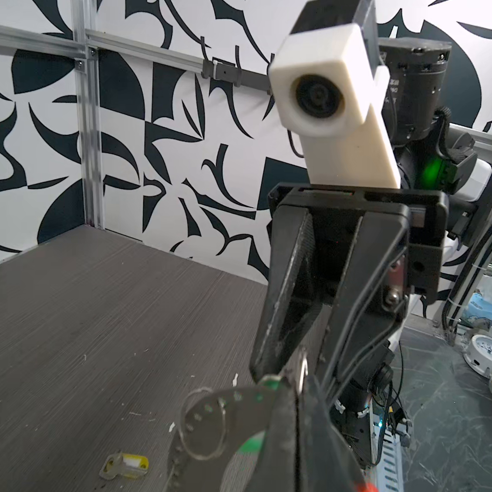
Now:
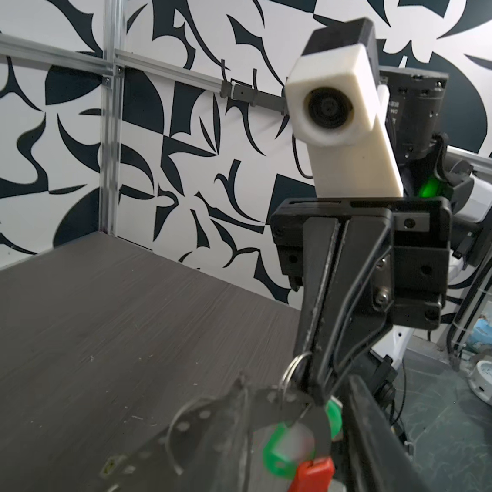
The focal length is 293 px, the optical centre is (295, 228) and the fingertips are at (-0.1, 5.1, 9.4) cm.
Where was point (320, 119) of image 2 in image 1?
[309, 107]
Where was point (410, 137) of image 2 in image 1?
[411, 116]
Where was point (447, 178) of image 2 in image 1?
[449, 155]
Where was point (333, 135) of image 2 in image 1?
[324, 126]
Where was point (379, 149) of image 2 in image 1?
[374, 139]
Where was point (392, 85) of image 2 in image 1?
[392, 62]
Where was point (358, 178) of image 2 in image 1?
[352, 168]
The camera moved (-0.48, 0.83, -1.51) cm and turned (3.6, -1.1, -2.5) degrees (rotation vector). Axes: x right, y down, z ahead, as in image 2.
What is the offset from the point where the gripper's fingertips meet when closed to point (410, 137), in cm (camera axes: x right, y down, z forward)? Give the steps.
In image 1: (411, 116)
Lens distortion: small
Corrected for the turn = (411, 116) rotated by (-3.6, 1.1, 2.5) degrees = (419, 141)
Parallax in x = 419 - 410 = 9 px, too small to triangulate
Depth by eye ≈ 20.8 cm
Right of the camera ≈ 8.1 cm
Down from the camera ≈ -6.0 cm
From the fingertips = (right, down, depth) - fingertips = (8.1, -6.0, 20.8) - (-0.1, 5.1, 9.4) = (8.2, -11.1, 11.4) cm
Is that point where the fingertips would close? no
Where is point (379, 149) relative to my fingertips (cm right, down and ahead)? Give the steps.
In image 1: (374, 139)
Lens distortion: small, but non-square pixels can throw off triangulation
Depth by eye ≈ 14.3 cm
Right of the camera ≈ 4.1 cm
Down from the camera ≈ -3.6 cm
From the fingertips = (right, down, depth) - fingertips = (4.1, -3.6, 14.3) - (-0.1, 5.1, 9.4) = (4.2, -8.7, 4.9) cm
Is that point where the fingertips would close? no
